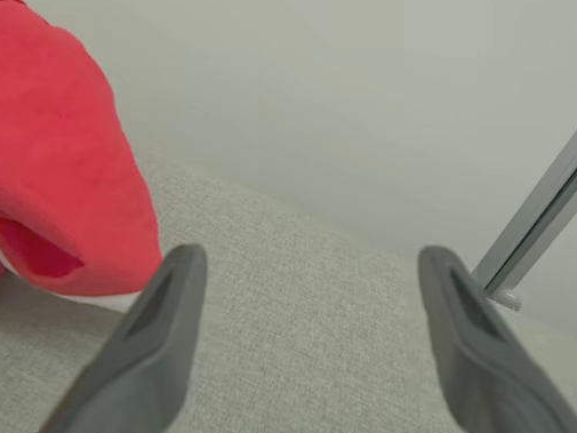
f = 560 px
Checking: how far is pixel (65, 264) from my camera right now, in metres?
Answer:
Around 0.215 m
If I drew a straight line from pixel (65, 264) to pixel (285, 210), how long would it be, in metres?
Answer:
Around 0.242 m
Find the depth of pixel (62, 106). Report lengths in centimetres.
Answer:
Around 23.0 cm
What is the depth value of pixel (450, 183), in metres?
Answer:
Around 0.697 m
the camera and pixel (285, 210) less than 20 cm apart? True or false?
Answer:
False
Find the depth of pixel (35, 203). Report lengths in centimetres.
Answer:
Around 20.1 cm
